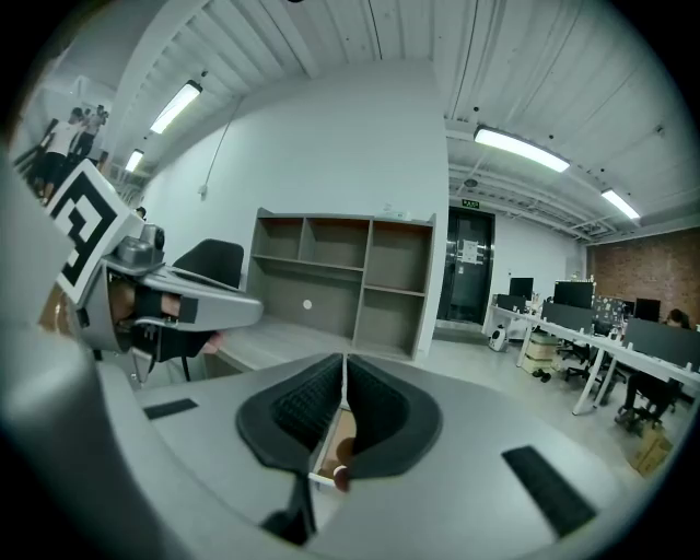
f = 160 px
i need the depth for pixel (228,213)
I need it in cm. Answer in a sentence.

Along the camera's viewing axis, pixel (228,213) is 103.2 cm out.

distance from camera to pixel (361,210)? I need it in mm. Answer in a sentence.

From the viewpoint of this photo, pixel (361,210) is 779 mm away.

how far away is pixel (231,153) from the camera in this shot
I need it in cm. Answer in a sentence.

The distance between the lens and pixel (231,153) is 105.9 cm.

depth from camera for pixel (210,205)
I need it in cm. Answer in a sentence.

Pixel (210,205) lies at roughly 110.8 cm from the camera.

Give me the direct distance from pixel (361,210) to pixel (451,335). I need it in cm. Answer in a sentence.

Going straight from pixel (361,210) to pixel (451,335) covers 310.9 cm.

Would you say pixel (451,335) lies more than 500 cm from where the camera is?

no

